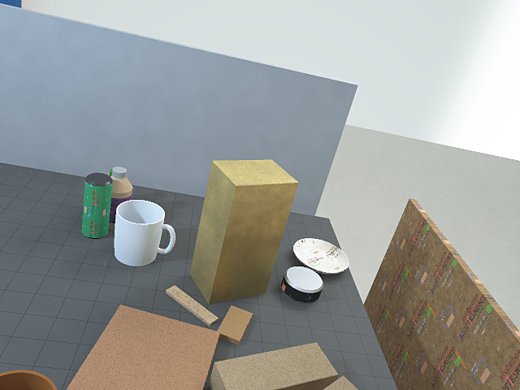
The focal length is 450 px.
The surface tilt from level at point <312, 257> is 0°.
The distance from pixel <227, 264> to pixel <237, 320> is 10.3 cm.
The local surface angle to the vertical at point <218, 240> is 1°.
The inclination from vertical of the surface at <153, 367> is 90°.
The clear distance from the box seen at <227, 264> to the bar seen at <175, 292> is 1.7 cm.
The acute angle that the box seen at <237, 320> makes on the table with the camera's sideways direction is 74°.
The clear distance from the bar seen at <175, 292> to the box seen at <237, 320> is 1.0 cm.
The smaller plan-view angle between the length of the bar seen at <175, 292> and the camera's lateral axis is 37°.
